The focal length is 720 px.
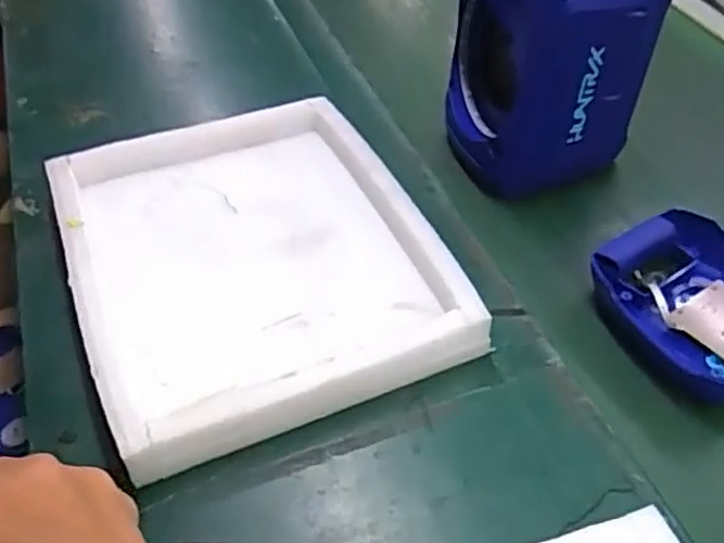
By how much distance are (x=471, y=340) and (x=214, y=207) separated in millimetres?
296

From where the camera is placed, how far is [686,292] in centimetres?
61.9

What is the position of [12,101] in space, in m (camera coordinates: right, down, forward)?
(-0.398, -0.194, 0.861)

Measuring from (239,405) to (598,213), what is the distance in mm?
414

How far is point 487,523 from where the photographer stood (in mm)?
478

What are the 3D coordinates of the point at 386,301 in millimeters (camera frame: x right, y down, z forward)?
(21, 25, 597)

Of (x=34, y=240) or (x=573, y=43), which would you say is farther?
(x=34, y=240)

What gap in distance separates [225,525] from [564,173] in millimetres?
468

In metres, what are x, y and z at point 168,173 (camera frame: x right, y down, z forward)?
(-0.190, -0.097, 0.731)

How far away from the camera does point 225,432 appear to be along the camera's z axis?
0.505 m

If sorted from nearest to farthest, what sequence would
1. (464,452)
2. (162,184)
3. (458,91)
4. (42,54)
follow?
1. (464,452)
2. (162,184)
3. (458,91)
4. (42,54)

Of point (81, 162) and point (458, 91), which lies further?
point (458, 91)

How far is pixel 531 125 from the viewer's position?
684 millimetres

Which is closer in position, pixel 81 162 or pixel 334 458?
pixel 334 458

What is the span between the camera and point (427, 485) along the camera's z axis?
19.59 inches

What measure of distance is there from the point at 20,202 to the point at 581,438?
1.839 feet

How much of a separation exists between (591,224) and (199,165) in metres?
0.394

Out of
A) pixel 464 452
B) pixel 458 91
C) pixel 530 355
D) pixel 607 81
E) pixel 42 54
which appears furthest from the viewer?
pixel 42 54

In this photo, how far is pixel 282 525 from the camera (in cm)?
48.3

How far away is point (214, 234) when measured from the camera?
684 mm

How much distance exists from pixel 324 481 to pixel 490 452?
0.397 ft

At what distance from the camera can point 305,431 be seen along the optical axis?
53.7cm

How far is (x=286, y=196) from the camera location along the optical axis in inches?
27.03
